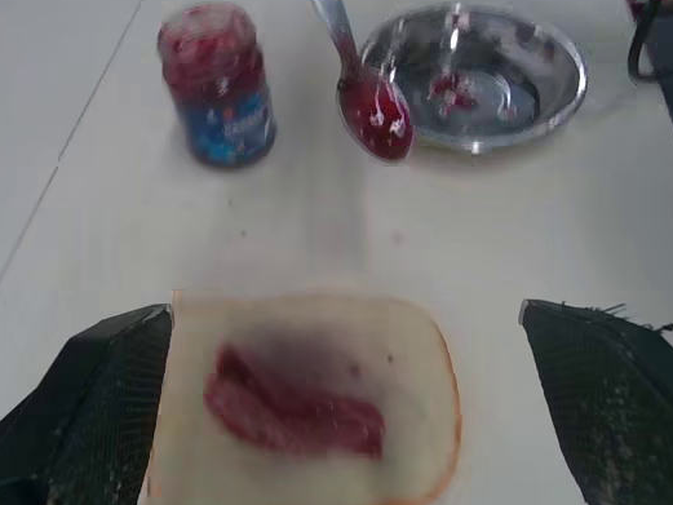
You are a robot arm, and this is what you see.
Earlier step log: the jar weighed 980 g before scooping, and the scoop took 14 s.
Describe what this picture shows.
A slice of bread with a red spread on it lies on a white surface between two dark gripper fingers, with a jar, a spoon and a metal bowl further back.
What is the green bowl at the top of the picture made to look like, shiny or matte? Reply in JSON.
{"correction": "The bowl is silver, not green", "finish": "shiny"}
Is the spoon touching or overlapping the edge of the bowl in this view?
Yes, the spoon overlaps the bowl's edge in this view.
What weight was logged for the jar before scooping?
The jar was logged at 980 g before scooping.
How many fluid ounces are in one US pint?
16 US fluid ounces
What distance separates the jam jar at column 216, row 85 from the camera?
~0.272 metres
